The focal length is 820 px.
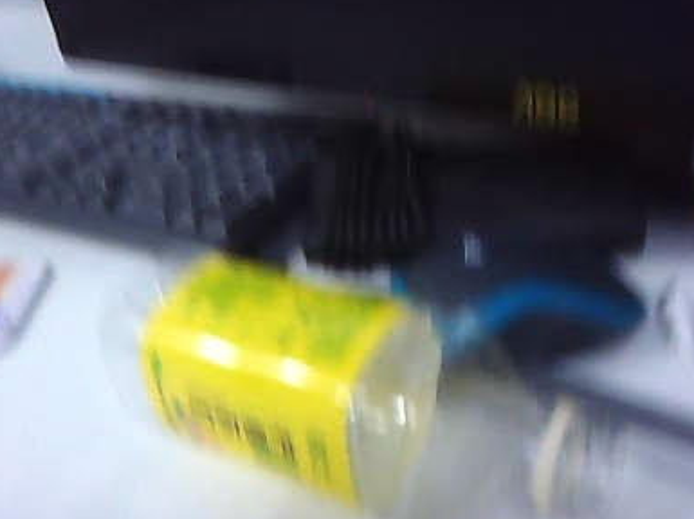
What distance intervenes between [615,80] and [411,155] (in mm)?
129

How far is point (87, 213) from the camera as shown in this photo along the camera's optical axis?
41.5 centimetres

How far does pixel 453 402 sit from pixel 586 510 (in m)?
0.051

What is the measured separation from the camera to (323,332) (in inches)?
9.99

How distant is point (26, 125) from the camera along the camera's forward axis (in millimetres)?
522

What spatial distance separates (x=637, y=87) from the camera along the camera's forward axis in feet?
0.858

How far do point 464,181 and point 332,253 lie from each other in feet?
0.218

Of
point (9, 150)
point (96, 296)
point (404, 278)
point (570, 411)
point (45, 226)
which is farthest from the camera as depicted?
point (9, 150)

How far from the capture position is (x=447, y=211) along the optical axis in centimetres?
35.4

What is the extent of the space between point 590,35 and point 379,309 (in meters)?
0.109

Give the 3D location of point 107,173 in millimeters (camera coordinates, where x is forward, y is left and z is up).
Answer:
(443, 131, 47)

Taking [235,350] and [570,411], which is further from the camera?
[235,350]

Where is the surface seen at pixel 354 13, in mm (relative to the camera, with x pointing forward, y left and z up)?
(307, -3, 92)

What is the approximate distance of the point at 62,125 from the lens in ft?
1.679

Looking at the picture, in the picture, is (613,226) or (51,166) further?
(51,166)

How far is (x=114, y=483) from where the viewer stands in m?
0.296

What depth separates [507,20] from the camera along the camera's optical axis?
273 mm

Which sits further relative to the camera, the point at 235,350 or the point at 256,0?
the point at 256,0

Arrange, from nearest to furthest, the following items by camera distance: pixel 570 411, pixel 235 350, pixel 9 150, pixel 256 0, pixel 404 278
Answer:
pixel 570 411 < pixel 235 350 < pixel 404 278 < pixel 256 0 < pixel 9 150

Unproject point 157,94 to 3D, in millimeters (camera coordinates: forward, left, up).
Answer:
(538, 126, 110)

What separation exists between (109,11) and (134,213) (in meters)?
0.097

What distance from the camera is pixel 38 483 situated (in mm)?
301

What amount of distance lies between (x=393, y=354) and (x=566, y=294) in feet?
0.256
